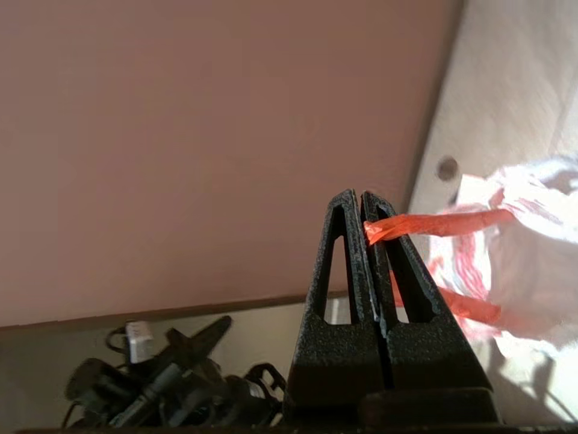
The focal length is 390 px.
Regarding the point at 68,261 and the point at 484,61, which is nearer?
the point at 68,261

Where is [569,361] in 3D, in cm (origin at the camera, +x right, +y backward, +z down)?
(52.3, -66.1, 27.0)

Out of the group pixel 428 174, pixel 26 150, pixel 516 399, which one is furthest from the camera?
pixel 428 174

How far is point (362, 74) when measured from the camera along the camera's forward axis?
2.583ft

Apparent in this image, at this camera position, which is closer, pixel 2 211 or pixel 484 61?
pixel 2 211

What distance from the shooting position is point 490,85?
0.842m

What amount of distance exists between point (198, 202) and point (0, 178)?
277 millimetres

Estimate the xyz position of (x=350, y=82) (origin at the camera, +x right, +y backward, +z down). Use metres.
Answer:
(0.127, -0.779, -0.276)

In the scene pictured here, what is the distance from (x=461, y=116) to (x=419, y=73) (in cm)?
15.3

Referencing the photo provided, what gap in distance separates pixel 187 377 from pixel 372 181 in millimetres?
574

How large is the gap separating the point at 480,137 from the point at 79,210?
82.1 cm

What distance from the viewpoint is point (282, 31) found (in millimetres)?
676

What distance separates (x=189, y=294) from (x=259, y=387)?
222mm

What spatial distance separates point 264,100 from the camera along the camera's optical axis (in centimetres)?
70.4

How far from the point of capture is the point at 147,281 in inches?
28.33

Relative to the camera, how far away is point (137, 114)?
0.611m

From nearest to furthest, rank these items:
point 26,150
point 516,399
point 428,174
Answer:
point 26,150, point 516,399, point 428,174

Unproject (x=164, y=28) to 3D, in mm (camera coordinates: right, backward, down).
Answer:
(-183, -588, -280)

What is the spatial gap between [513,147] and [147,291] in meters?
0.801

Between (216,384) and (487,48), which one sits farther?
(487,48)

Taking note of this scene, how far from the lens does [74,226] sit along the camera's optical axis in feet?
2.061

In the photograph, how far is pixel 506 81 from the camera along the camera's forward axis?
2.658 feet

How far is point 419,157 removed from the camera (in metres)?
0.953
